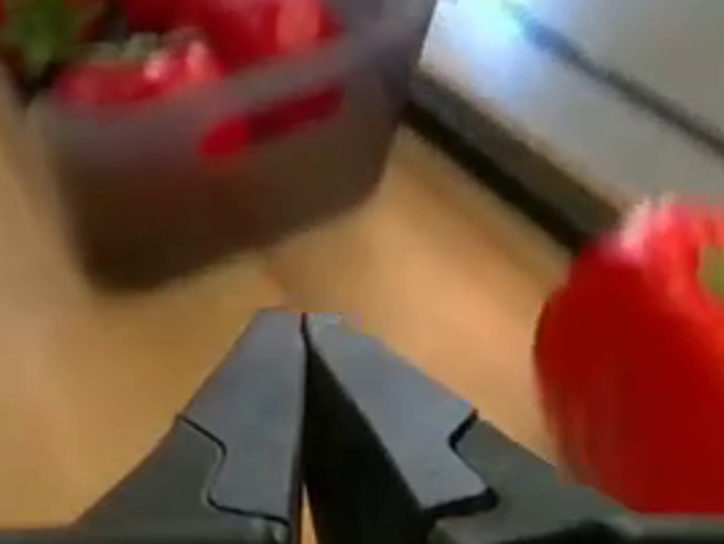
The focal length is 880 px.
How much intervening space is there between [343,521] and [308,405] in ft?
0.038

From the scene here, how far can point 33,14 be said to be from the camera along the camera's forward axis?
32.0 cm

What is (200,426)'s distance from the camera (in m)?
0.072

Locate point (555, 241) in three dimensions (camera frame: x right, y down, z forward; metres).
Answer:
(0.069, -0.012, 0.331)

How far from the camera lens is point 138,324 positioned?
0.930ft

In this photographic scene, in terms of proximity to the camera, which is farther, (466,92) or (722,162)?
(722,162)

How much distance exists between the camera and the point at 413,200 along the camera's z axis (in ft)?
1.117

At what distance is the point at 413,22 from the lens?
297 mm

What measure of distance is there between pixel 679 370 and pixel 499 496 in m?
0.150

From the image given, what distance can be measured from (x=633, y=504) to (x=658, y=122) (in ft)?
5.916

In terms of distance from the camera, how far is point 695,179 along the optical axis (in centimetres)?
177.3

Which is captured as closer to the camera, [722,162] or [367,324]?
[367,324]

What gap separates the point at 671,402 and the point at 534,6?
217.1 centimetres

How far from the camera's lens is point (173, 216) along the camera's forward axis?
0.275 metres

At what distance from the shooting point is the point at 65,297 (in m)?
0.287

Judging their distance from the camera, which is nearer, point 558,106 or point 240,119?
point 240,119

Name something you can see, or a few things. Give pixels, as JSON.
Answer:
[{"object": "clear basket", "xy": [254, 154]}]

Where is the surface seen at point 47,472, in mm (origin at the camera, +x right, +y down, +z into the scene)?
(-90, 57, 243)
